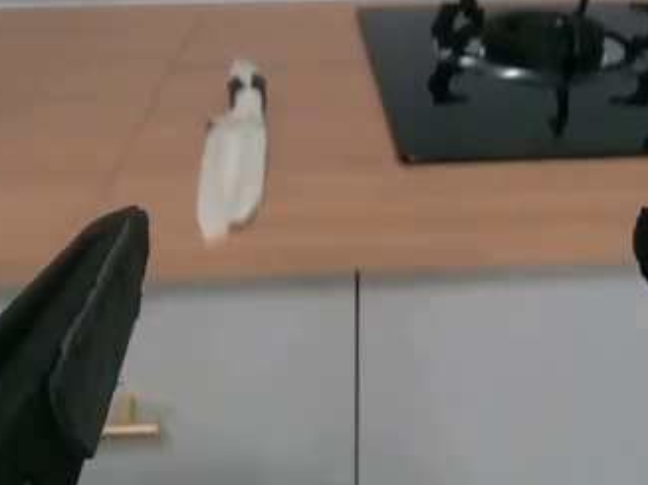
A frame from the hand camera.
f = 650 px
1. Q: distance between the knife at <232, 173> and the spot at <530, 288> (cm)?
20.6
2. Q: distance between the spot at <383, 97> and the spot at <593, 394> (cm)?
28.6
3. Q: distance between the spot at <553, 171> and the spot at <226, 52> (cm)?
30.0
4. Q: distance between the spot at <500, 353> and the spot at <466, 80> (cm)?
20.9
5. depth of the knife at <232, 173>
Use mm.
365
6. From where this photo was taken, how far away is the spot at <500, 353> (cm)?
46.2
